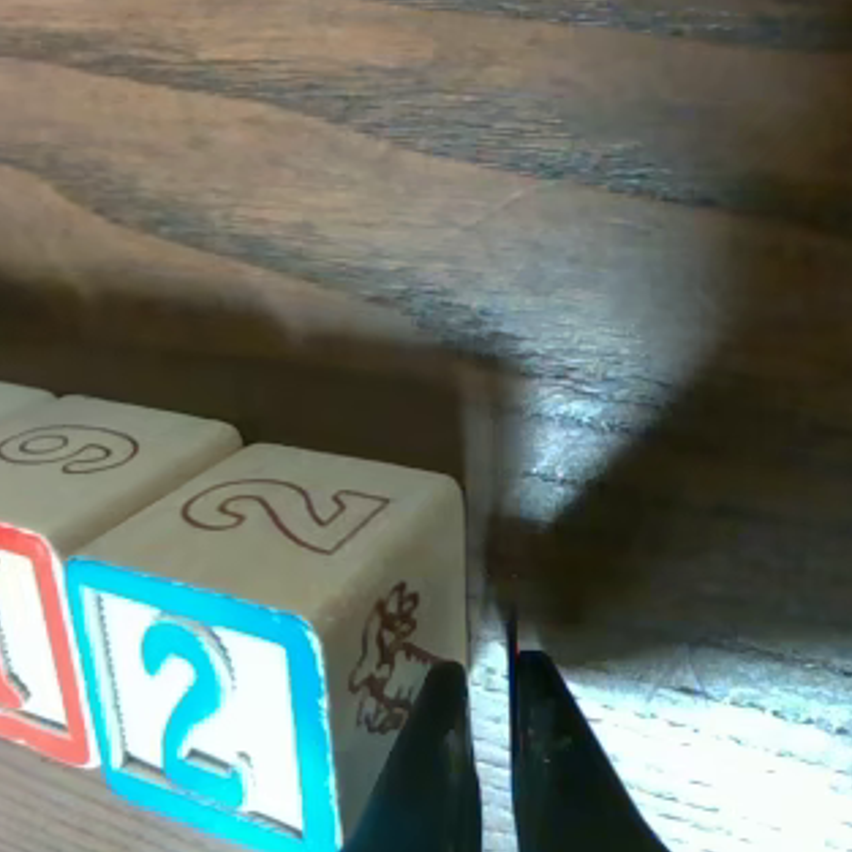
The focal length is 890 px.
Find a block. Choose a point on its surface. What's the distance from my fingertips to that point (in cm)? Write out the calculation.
Where the fingertips would meet: pixel (464, 733), depth ≈ 9.5 cm
Block: pixel (268, 600), depth ≈ 7.7 cm
Forward = object depth - fingertip depth = 7.7 - 9.5 = -1.8 cm
Right of the fingertips ≈ -1.7 cm
Down from the fingertips ≈ -1.8 cm
Total distance = √(forward² + right² + down²) = √((-1.8)² + (-1.7)² + (-1.8)²) = 3.1 cm
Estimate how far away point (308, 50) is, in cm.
9.0
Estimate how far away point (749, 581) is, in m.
0.089
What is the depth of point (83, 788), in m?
0.152
